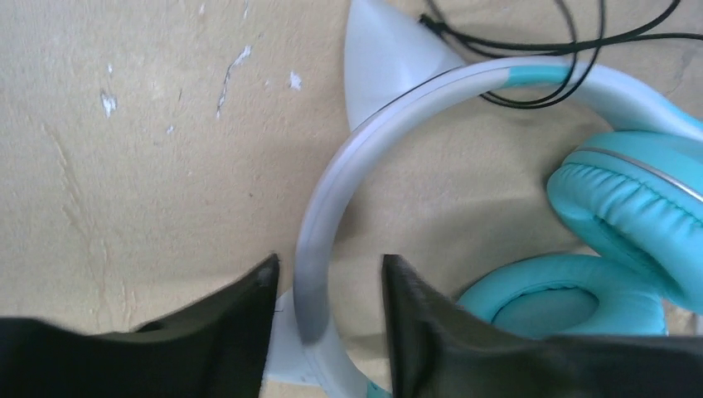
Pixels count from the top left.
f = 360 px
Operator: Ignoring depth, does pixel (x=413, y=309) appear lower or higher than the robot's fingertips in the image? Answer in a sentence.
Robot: Pixel (x=413, y=309) is lower in the image.
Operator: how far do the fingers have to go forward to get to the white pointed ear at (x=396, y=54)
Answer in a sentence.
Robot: The gripper's remaining advance to be level with the white pointed ear at (x=396, y=54) is 4.3 cm.
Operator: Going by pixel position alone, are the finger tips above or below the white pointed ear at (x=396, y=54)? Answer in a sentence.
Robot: In the photo, the finger tips are below the white pointed ear at (x=396, y=54).
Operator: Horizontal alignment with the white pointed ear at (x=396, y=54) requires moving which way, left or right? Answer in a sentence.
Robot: For alignment with the white pointed ear at (x=396, y=54), the direction of travel is right.
